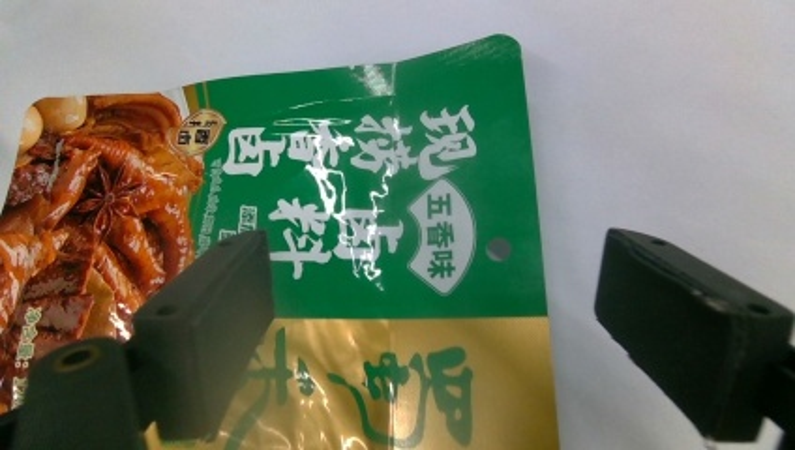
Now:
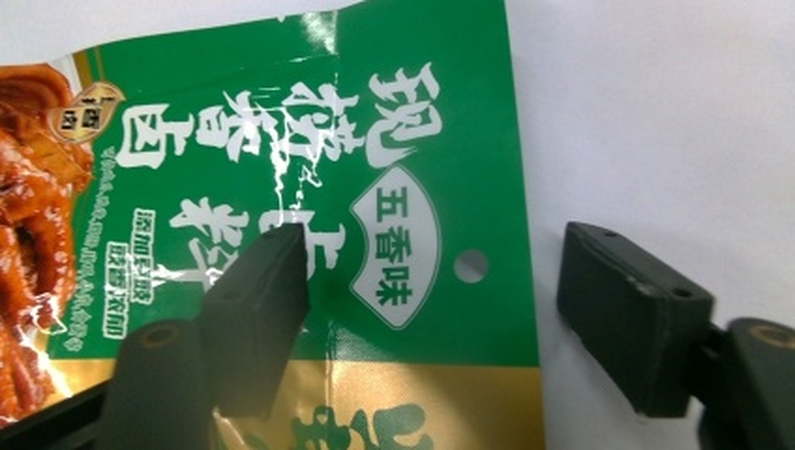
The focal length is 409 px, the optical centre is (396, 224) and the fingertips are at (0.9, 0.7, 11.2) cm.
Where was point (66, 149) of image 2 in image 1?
[182, 159]
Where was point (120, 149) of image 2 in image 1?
[226, 160]
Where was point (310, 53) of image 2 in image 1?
[373, 93]
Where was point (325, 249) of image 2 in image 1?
[387, 238]
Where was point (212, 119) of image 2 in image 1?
[300, 140]
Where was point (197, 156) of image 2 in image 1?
[288, 167]
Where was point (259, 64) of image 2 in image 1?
[334, 100]
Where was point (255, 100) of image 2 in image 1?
[333, 127]
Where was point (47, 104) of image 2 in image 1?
[161, 124]
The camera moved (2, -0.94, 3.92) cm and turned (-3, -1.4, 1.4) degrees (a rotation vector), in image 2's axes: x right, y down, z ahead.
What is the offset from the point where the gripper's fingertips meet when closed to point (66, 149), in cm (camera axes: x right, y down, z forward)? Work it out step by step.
Same point in image 1: (182, 159)
Lens distortion: small
Without the rotation = (182, 159) rotated by (3, 1.4, -1.4) degrees = (191, 143)
Shift in x = 191 - 66 = 125 px
Pixels from centre = 191 - 396 = -205 px
Depth = (focal length * move right - pixels from centre * move ahead) / shift = (409 * 2 - (-205) * 3.92) / 125 = (818 - (-803.6)) / 125 = 1621.6 / 125 = 13.0 cm
Right of the camera = (x - centre x) * depth / focal length = (66 - 396) * 13.0 / 409 = -10.5 cm
Down from the camera = (y - centre y) * depth / focal length = (149 - 224) * 13.0 / 409 = -2.4 cm
From the fingertips = (right, down, depth) - fingertips = (-10.5, -2.4, 13.0) - (0.9, 0.7, 11.2) = (-11.4, -3.1, 1.8) cm
If I closed now, would that point be between the fingertips? no
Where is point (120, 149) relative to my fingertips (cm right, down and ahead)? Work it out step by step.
Same point in image 1: (226, 160)
Lens distortion: small
Without the rotation = (226, 160) rotated by (3, 1.4, -1.4) degrees = (234, 143)
Shift in x = 234 - 120 = 114 px
Pixels from centre = 234 - 396 = -162 px
Depth = (focal length * move right - pixels from centre * move ahead) / shift = (409 * 2 - (-162) * 3.92) / 114 = (818 - (-635.04)) / 114 = 1453.04 / 114 = 12.7 cm
Right of the camera = (x - centre x) * depth / focal length = (120 - 396) * 12.7 / 409 = -8.6 cm
Down from the camera = (y - centre y) * depth / focal length = (149 - 224) * 12.7 / 409 = -2.3 cm
From the fingertips = (right, down, depth) - fingertips = (-8.6, -2.3, 12.7) - (0.9, 0.7, 11.2) = (-9.5, -3.0, 1.5) cm
If I closed now, would that point be between the fingertips? no
